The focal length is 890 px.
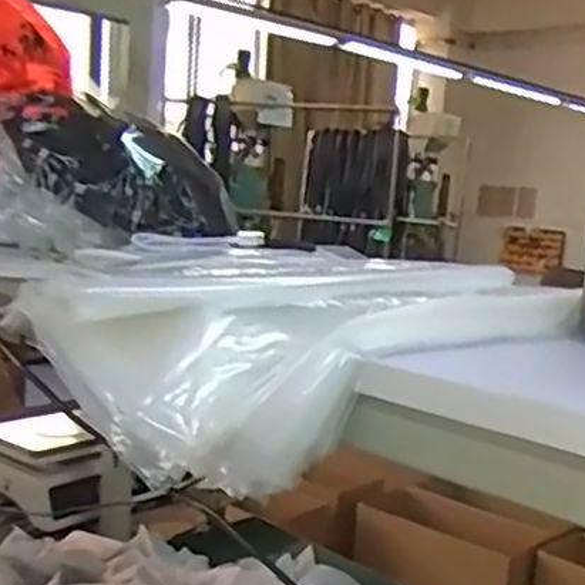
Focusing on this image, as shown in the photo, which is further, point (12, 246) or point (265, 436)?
point (12, 246)

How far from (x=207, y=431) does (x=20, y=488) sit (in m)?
0.86

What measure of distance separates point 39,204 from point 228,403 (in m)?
0.45

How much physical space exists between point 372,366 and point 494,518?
216.7 centimetres

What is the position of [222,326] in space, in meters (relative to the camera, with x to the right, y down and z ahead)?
(-0.038, 0.019, 0.491)

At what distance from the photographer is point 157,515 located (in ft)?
4.46

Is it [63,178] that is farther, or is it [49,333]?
[63,178]

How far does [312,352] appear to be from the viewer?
0.45 m

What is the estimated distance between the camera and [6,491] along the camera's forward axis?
1.21 meters

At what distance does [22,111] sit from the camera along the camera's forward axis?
0.85m

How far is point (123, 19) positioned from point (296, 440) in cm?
80.9

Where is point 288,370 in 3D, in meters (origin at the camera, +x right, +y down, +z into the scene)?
(-0.002, 0.040, 0.448)

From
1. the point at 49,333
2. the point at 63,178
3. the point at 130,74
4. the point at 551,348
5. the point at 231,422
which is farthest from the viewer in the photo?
the point at 130,74

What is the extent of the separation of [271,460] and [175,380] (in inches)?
2.80

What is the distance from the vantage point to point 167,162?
2.851 feet

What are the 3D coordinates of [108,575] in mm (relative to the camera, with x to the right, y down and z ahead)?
(-183, 283, 881)

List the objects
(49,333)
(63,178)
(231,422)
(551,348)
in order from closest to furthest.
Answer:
1. (231,422)
2. (49,333)
3. (551,348)
4. (63,178)

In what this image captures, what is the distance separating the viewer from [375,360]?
43.9 centimetres

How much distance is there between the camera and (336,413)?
1.450 feet

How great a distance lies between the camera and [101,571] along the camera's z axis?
2.916 ft

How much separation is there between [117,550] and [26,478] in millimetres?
302

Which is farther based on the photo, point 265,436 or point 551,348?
point 551,348

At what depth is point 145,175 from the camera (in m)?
0.82
